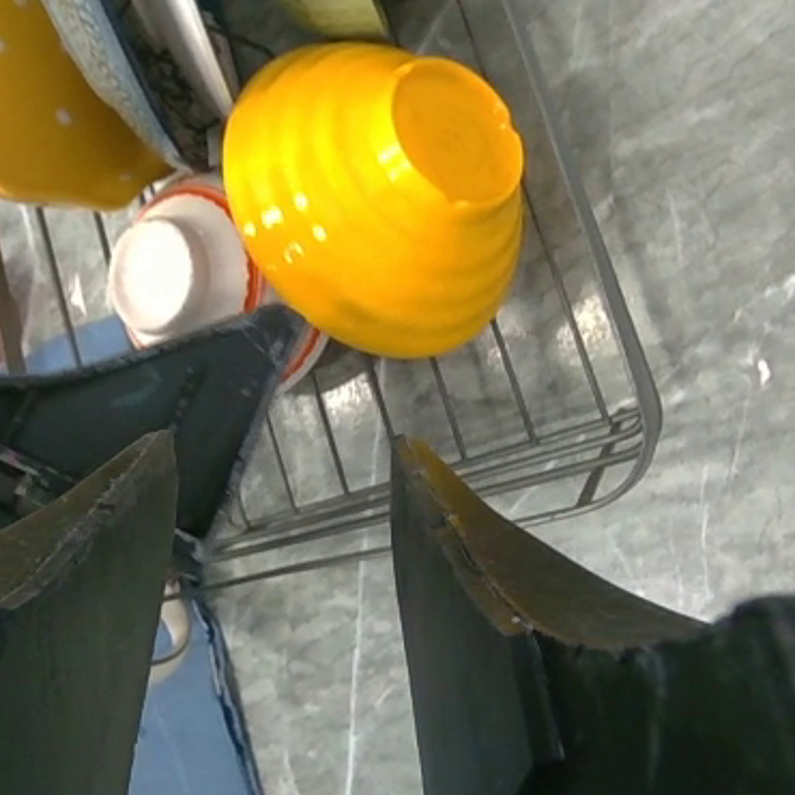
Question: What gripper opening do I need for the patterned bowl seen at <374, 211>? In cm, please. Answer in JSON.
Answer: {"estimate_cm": 10.0}

